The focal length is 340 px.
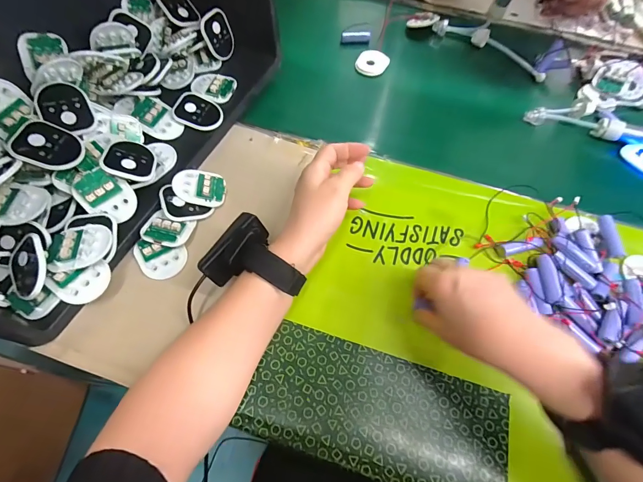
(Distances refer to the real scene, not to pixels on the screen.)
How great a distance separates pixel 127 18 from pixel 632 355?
66.2 centimetres

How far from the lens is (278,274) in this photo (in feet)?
0.93

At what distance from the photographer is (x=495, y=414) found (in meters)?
0.31

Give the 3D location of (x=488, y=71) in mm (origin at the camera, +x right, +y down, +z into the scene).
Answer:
(316, -322, 642)

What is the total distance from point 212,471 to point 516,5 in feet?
3.74

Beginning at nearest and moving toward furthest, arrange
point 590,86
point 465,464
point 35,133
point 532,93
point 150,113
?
point 465,464
point 35,133
point 150,113
point 590,86
point 532,93

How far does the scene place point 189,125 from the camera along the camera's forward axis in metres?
0.43

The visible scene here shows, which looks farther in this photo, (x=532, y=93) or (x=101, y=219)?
(x=532, y=93)

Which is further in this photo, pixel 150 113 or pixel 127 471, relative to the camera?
pixel 150 113

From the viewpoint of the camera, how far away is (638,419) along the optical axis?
0.18 meters

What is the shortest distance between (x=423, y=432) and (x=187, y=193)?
0.34 metres

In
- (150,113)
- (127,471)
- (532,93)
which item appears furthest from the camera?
(532,93)

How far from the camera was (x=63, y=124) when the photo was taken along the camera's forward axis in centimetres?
36.0

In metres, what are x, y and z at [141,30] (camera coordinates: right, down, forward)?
(-0.233, -0.273, 0.438)

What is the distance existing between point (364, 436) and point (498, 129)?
654 mm

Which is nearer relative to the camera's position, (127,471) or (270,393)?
(127,471)

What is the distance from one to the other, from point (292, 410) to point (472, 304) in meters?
0.18

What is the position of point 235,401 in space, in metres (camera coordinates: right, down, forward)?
(-0.073, 0.136, 0.286)

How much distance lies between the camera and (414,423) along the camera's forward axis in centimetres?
30.2

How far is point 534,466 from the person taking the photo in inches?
12.00

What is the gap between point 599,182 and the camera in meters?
0.53

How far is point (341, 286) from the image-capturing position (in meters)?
0.37

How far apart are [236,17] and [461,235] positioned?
0.50m
